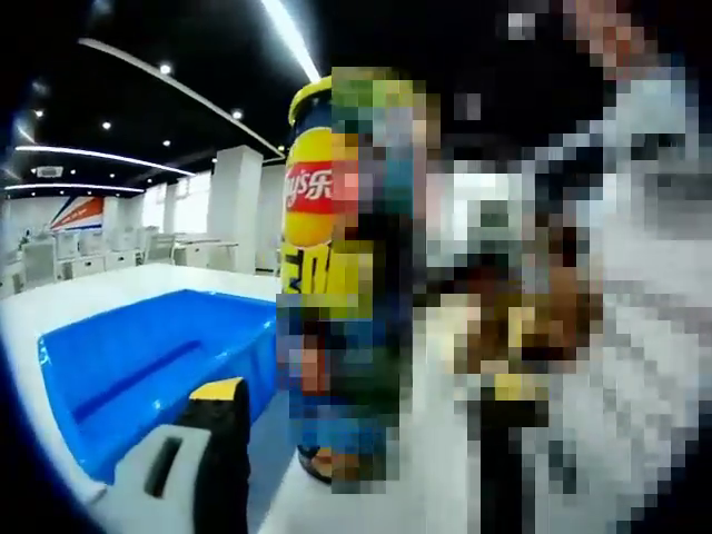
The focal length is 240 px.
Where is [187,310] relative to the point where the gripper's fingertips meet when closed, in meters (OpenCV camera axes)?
(-0.221, 0.000, 0.110)

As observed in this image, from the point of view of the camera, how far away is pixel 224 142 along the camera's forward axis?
324.8cm

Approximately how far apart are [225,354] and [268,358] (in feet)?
0.226

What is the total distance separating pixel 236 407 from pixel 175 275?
816mm

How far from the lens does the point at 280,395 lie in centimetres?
18.9

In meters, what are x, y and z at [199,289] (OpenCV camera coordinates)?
(-0.424, 0.048, 0.501)

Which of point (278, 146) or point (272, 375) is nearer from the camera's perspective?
point (272, 375)

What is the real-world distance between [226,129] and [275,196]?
66.74 inches

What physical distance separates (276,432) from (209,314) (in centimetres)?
16.6

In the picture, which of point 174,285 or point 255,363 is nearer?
point 255,363

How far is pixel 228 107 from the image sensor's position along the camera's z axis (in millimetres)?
2238

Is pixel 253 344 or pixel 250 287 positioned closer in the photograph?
pixel 253 344

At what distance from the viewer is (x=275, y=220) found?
421.2 cm

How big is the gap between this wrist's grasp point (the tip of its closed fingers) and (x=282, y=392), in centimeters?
12.2

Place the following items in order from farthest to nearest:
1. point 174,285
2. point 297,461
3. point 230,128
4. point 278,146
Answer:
point 278,146 > point 230,128 > point 174,285 > point 297,461

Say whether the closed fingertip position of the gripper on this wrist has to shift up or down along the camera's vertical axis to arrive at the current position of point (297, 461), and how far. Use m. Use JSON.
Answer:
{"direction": "down", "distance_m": 0.079}

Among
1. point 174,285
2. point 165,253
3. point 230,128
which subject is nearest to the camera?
point 174,285

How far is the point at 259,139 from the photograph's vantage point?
11.000 feet

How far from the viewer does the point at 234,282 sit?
62.5 cm

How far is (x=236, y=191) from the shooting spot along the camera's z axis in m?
3.465

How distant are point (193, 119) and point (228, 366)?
4069mm

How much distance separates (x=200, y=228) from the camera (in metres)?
4.007

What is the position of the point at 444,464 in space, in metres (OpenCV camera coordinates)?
(0.057, 0.134, 0.114)

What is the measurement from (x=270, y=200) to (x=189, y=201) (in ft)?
6.847

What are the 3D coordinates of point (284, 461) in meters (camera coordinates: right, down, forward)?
(-0.054, 0.129, 0.113)

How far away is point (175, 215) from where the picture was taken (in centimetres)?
408.6
